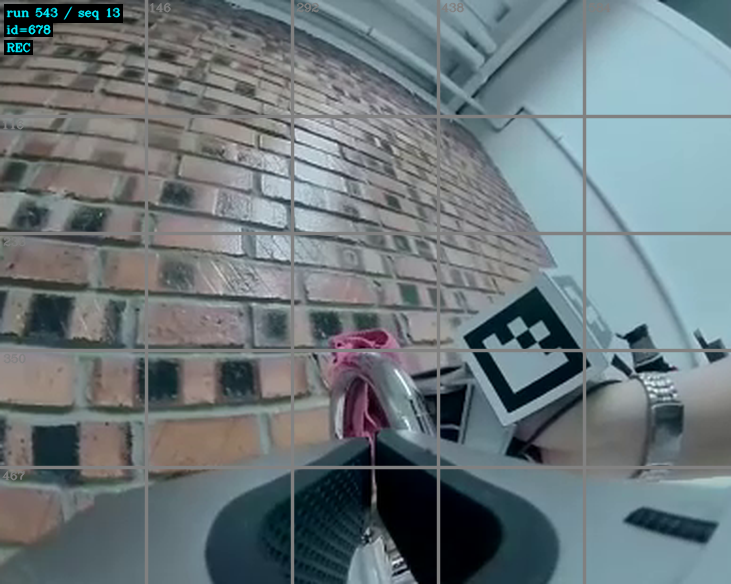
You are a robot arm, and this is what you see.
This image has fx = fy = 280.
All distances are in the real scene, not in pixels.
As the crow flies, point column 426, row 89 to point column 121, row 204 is 2059 mm.
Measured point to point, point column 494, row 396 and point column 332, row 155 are 572 mm apart.
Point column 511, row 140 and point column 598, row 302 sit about 1057 mm from each other.
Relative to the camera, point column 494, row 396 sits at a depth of 143 mm.
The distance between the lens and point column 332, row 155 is 572 mm.
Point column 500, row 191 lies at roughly 1275 mm from the camera.
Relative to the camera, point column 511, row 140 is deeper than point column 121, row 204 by 1215 mm.
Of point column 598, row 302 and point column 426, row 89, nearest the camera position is point column 598, row 302.
